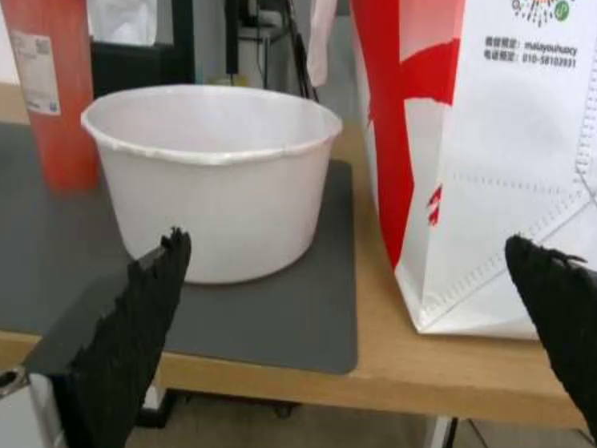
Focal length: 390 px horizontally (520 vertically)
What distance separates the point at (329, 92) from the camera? The camera sees the point at (329, 92) at a depth of 295.7 centimeters.
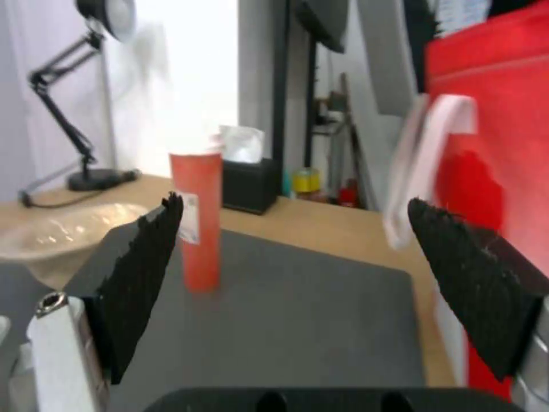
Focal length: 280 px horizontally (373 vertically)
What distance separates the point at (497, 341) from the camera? The camera sees the point at (497, 341) at a depth of 8.0 centimeters.
